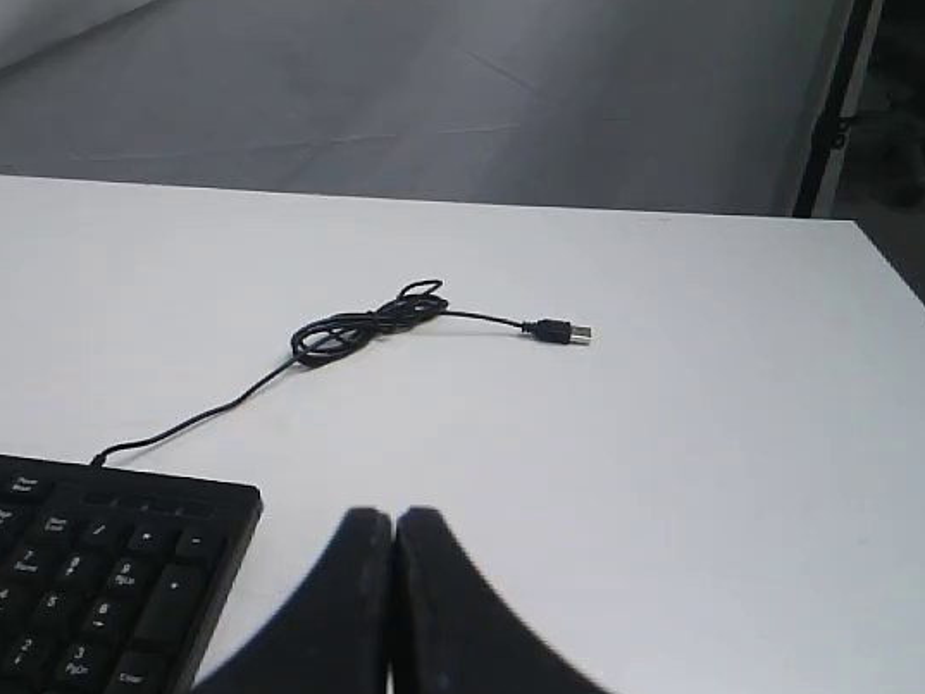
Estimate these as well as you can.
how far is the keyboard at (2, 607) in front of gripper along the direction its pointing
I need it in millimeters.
~138 mm
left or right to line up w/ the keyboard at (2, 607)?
left
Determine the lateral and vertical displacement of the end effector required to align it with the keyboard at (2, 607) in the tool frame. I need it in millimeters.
left by 124 mm / down by 96 mm
